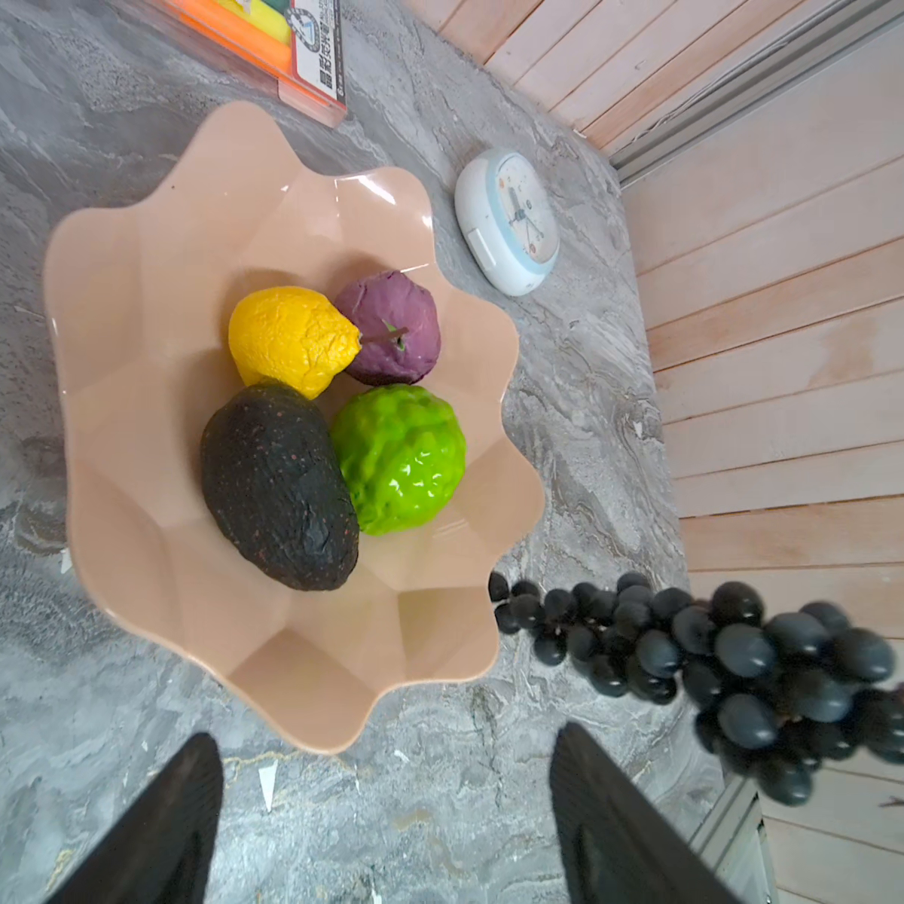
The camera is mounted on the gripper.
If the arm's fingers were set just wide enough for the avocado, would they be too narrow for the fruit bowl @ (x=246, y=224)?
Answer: yes
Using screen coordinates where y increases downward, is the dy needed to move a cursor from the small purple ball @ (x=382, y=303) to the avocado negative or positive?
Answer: positive
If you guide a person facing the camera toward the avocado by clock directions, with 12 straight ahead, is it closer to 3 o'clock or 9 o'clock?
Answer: 3 o'clock
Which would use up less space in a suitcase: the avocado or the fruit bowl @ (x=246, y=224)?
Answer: the avocado
